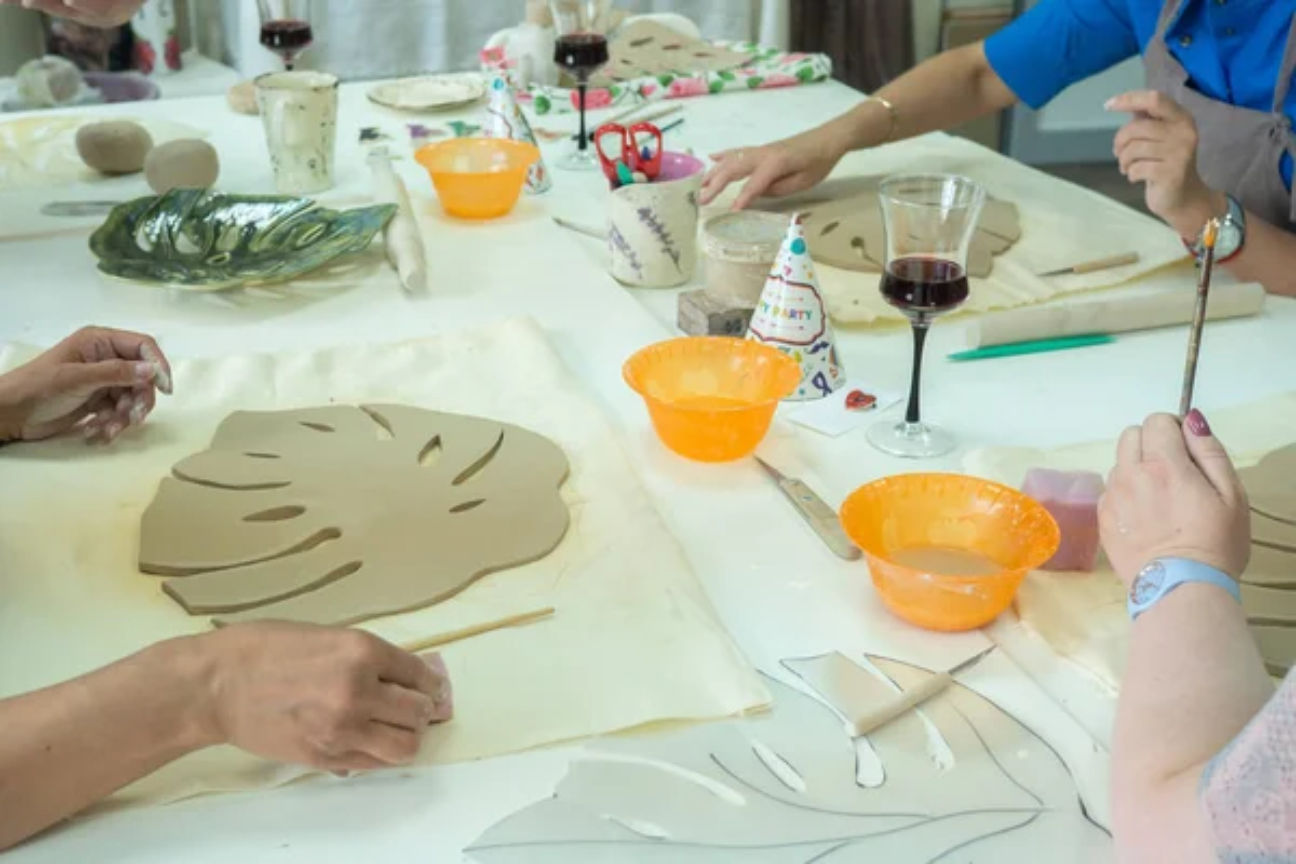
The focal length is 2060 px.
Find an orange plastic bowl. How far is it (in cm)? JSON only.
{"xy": [947, 536], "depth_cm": 133.9}
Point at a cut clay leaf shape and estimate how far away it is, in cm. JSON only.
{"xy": [353, 510], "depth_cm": 138.8}
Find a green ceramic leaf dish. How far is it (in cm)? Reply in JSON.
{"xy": [227, 238], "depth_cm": 184.6}
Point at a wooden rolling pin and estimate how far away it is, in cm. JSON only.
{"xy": [1111, 316], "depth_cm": 167.8}
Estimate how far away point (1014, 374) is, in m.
1.619
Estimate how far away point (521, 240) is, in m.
1.922
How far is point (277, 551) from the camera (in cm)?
134.6
